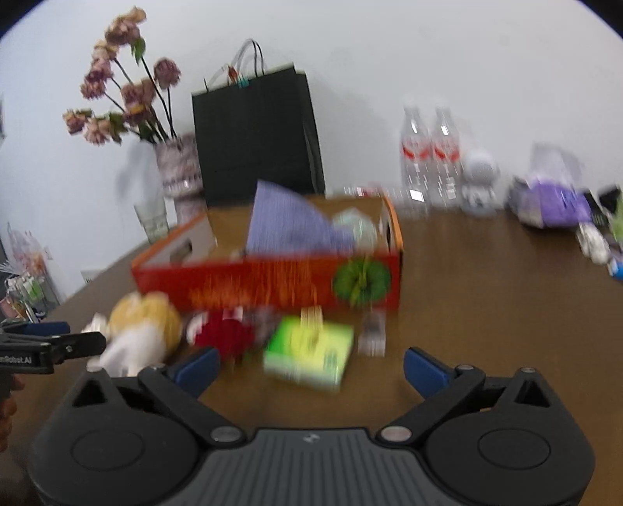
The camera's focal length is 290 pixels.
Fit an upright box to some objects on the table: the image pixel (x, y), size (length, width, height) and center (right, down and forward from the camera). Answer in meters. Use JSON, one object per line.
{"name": "green box", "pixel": [318, 357], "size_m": [0.066, 0.053, 0.027], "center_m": [-0.001, 0.085, 0.236]}

